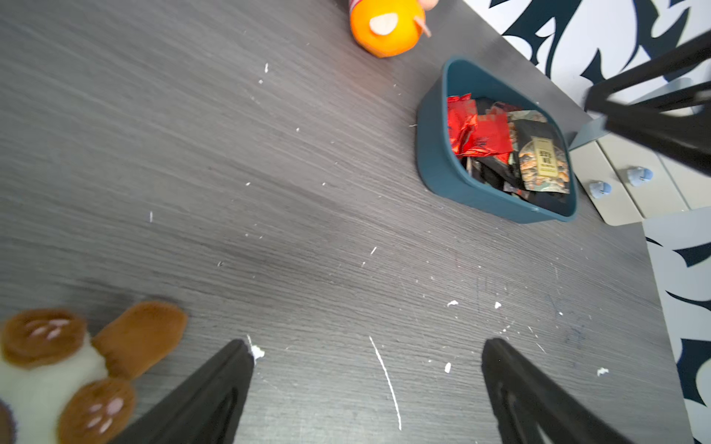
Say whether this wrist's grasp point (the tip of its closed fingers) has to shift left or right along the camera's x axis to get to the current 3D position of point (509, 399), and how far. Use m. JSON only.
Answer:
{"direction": "right", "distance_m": 0.049}

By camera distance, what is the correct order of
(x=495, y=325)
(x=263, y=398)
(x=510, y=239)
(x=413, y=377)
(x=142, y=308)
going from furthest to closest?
(x=510, y=239) → (x=495, y=325) → (x=413, y=377) → (x=263, y=398) → (x=142, y=308)

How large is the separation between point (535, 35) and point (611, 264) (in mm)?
465

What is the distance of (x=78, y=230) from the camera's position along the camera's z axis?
16.1 cm

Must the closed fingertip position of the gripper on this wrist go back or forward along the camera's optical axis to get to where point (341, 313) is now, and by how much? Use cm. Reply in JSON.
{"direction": "forward", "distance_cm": 12.8}

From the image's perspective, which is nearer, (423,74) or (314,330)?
(314,330)

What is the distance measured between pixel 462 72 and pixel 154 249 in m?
0.370

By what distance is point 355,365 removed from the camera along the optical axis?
21.7 centimetres

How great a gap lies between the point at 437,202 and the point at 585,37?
0.547 metres

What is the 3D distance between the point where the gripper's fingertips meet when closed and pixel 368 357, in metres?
0.146

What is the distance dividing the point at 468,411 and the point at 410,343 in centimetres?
9.3

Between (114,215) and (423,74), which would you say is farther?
(423,74)

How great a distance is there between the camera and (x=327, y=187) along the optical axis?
0.820 feet

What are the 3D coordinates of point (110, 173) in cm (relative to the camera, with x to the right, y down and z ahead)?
(-17.7, -2.8, 17.6)

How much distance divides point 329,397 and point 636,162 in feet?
1.970

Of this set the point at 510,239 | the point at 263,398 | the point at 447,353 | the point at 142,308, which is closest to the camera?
the point at 142,308

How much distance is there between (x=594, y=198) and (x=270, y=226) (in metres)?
0.615

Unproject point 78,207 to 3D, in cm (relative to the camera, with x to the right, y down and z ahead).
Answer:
(-18.6, -0.5, 16.4)

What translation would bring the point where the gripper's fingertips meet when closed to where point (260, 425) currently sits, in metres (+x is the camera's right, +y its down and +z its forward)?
(-0.071, 0.090, 0.082)

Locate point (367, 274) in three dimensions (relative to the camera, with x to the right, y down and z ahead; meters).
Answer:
(0.008, 0.054, 0.244)

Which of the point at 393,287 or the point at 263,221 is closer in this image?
the point at 263,221

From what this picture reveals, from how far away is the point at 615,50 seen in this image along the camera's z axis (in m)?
0.532

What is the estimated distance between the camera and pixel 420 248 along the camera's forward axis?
0.282 m

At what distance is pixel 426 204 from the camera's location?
303mm

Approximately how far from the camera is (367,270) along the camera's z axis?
0.245 meters

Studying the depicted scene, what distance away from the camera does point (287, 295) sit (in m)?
0.207

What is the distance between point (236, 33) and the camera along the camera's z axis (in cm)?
24.8
